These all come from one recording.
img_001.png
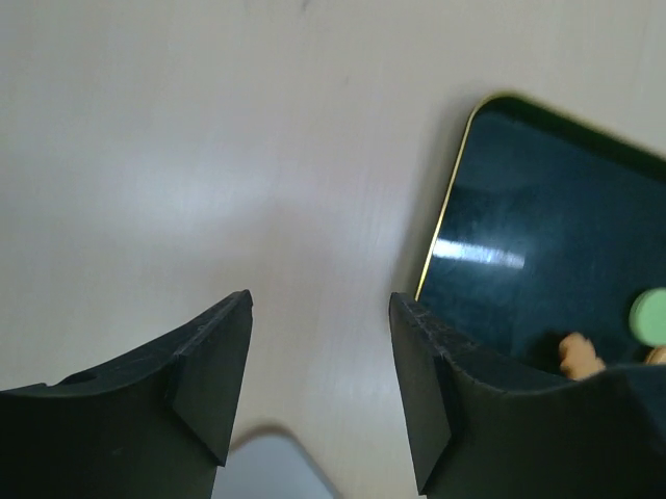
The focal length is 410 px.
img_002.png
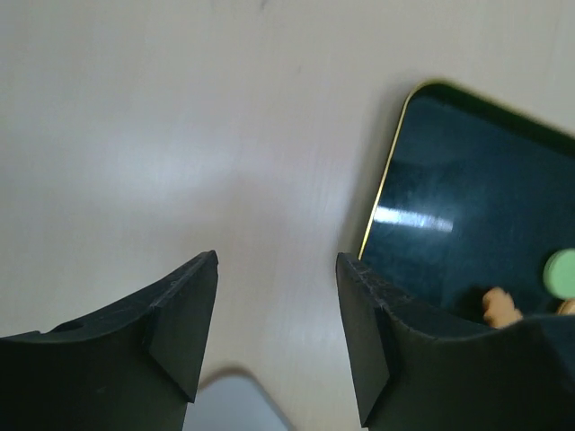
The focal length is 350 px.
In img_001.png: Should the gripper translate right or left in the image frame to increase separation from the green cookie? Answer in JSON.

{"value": "left"}

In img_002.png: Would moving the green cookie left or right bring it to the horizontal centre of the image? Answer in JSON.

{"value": "left"}

